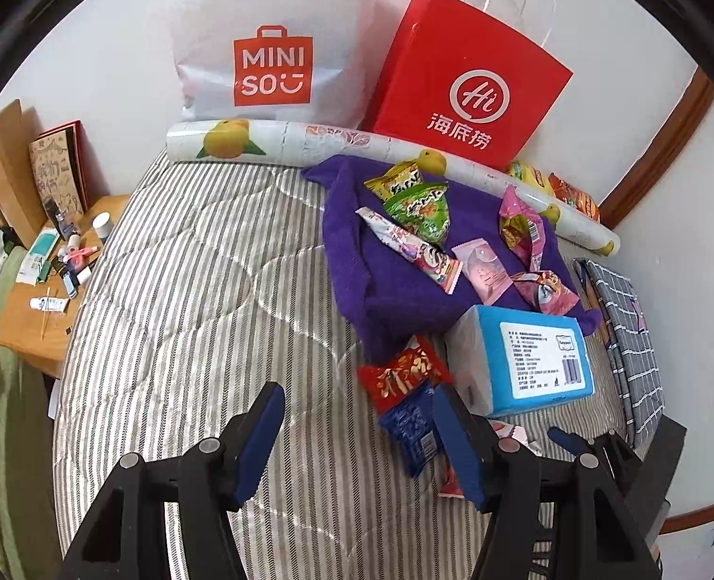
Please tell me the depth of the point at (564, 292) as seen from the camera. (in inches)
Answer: The camera is 11.1in from the point at (564, 292).
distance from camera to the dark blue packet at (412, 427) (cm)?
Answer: Roughly 18.7cm from the viewpoint.
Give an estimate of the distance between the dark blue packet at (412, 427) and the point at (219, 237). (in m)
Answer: My estimate is 0.241m.
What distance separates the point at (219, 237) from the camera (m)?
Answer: I'd estimate 0.262m.
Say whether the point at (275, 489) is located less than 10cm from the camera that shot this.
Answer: nope
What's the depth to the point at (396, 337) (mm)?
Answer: Roughly 231mm from the viewpoint.
